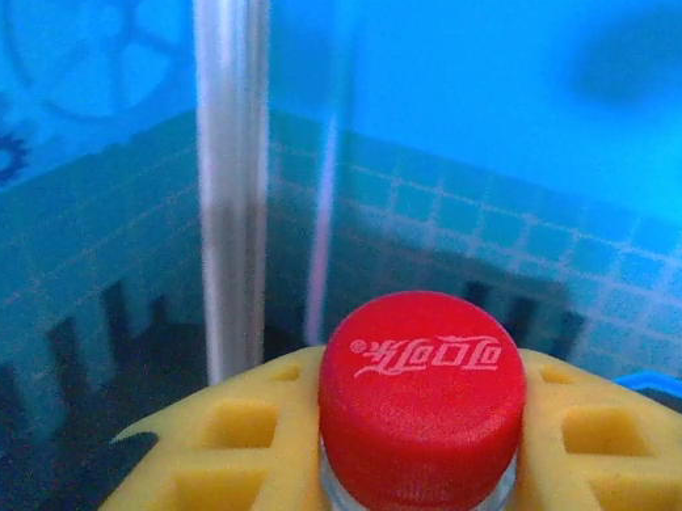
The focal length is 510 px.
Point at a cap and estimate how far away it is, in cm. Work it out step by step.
Location: (421, 376)
Edges: (319, 400), (523, 400)
Apparent span = 523 - 319 = 204 px
Actual span: about 3.1 cm
Distance from the camera = focal length * actual span / apparent span = 510 * 3.1 / 204 = 7.8 cm
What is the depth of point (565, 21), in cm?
33.4
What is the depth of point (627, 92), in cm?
34.3
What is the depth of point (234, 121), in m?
0.413
